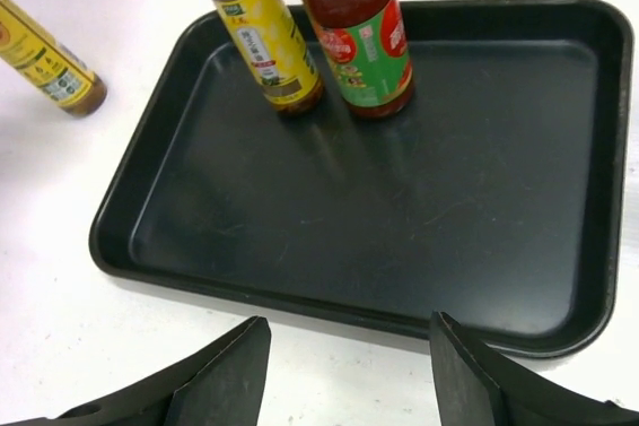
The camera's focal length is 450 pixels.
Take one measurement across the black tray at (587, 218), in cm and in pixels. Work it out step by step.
Physical span ≈ 33.9 cm
Opposite edges: (129, 144), (623, 182)
Span in the image = √((623 - 129)² + (182 - 144)²) = 495 px
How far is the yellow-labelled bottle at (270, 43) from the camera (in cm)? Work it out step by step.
Physical span ≈ 4.2 cm
Opposite edges: (243, 59), (298, 28)
Span in the image = √((298 - 243)² + (59 - 28)²) = 63 px
Depth = focal length × physical span / span in the image = 450 × 4.2 / 63 = 30.0 cm
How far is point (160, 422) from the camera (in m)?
0.07
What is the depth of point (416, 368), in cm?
25.3
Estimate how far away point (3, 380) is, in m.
0.32
